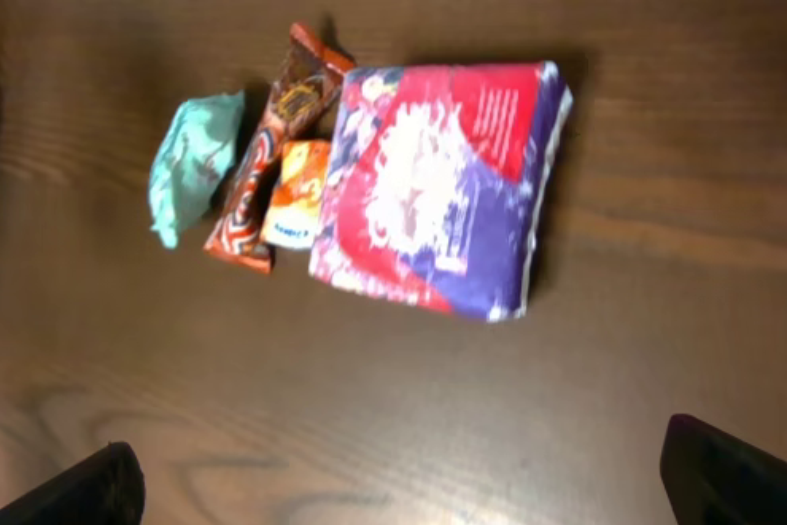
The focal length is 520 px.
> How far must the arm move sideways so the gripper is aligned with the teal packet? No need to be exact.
Left by 0.14 metres
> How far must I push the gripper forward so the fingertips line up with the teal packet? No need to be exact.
0.30 metres
